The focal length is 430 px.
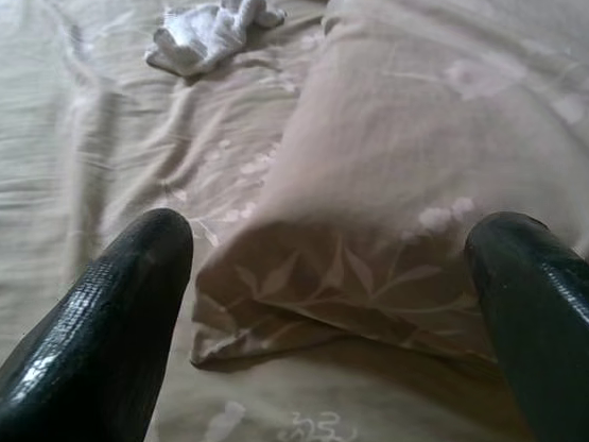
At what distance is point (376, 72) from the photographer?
0.338 m

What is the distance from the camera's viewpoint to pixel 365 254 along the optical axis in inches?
10.06

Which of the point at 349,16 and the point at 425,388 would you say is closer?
the point at 425,388

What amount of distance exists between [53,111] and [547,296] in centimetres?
58.3

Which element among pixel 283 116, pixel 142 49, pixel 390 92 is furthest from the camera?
pixel 142 49

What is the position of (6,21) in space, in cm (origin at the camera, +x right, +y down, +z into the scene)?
(-45.3, -31.4, 67.2)

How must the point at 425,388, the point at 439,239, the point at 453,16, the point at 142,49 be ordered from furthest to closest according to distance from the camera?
the point at 142,49 → the point at 453,16 → the point at 425,388 → the point at 439,239

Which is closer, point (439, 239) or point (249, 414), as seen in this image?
point (439, 239)

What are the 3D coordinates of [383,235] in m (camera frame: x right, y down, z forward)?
(0.052, 0.009, 0.250)

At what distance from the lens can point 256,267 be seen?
293mm

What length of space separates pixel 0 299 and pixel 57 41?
43.3 centimetres

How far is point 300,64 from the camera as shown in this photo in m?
0.554

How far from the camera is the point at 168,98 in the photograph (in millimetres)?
529

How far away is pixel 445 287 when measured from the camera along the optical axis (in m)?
0.243

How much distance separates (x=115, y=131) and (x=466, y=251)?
47.0cm

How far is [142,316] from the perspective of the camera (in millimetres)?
70

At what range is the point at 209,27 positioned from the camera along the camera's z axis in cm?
58.8

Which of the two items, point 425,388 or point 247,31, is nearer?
point 425,388

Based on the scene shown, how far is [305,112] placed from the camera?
0.342m

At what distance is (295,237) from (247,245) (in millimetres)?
37

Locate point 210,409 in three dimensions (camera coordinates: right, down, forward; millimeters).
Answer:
(-56, 126, 288)

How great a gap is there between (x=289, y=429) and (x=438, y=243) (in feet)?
0.499

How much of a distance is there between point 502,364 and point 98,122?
50.9 cm
